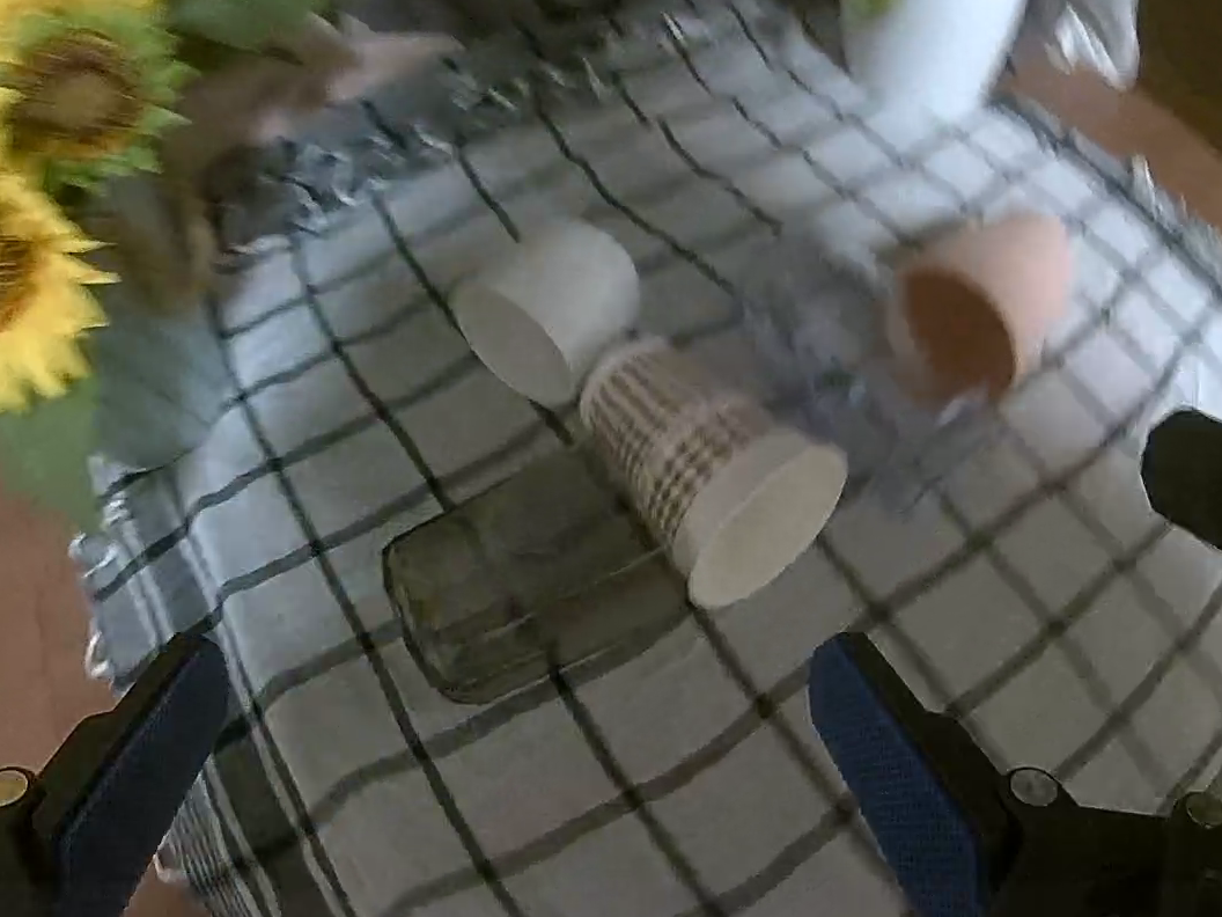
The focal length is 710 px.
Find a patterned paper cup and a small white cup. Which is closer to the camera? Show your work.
Patterned paper cup: at (728, 483), depth ≈ 22.0 cm
Small white cup: at (560, 295), depth ≈ 28.5 cm
Depths: 22.0 < 28.5
Answer: patterned paper cup
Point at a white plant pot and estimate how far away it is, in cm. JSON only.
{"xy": [933, 50], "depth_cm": 35.4}
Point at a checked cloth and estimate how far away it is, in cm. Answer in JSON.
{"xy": [598, 912], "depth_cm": 21.4}
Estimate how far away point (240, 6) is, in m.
0.28
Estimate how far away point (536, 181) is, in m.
0.41
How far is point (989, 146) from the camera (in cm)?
37.6
